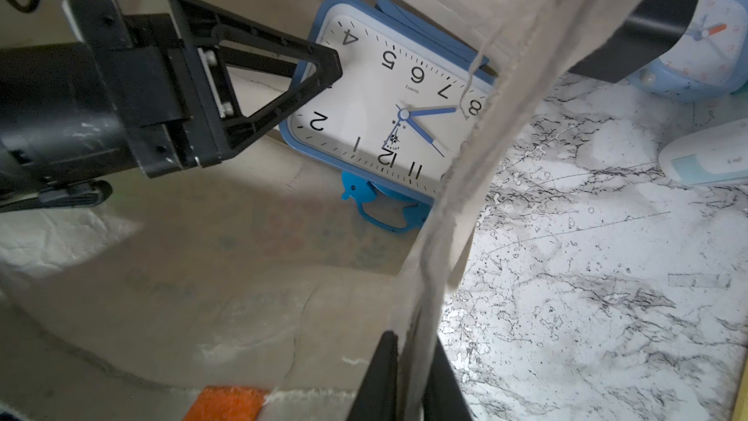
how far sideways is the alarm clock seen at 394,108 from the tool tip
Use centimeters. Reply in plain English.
Probably 1.3 centimetres left.
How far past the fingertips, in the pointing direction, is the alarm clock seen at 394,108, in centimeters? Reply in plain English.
Looks like 13.5 centimetres.
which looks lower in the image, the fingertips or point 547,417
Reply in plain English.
Point 547,417 is lower in the image.
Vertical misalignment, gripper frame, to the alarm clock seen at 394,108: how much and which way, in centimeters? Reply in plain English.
You need 4.1 centimetres up.
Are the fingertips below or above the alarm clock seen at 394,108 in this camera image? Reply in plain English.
The fingertips appear below the alarm clock seen at 394,108 in the camera image.
